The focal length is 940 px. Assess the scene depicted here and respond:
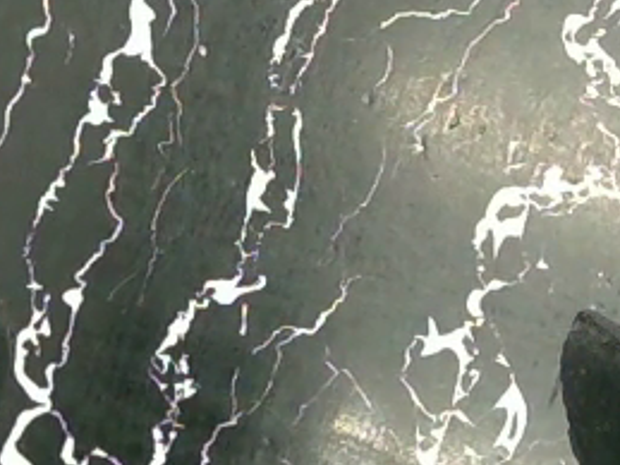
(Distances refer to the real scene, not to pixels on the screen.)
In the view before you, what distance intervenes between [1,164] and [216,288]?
9.2 centimetres

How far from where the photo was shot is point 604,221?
35.1 cm

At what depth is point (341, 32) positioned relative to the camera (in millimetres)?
344

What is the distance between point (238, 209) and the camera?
0.347 meters

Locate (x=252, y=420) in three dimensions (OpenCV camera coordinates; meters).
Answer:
(-0.022, 0.070, 0.352)

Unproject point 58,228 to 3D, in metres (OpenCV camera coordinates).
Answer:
(-0.093, -0.001, 0.346)

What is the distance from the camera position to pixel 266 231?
0.348m

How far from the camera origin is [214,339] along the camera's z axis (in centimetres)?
35.0

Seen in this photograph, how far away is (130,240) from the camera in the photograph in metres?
0.347

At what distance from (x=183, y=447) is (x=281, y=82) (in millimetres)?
140

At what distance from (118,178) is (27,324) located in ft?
0.211

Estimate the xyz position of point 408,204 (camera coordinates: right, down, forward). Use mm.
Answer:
(36, -10, 349)

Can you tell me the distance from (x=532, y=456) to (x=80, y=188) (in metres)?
0.196

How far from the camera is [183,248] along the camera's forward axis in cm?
34.8

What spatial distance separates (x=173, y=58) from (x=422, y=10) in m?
0.093

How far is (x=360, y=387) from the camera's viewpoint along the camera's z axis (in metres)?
0.352

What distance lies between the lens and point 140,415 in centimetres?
35.1

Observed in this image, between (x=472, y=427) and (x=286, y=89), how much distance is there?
144 millimetres
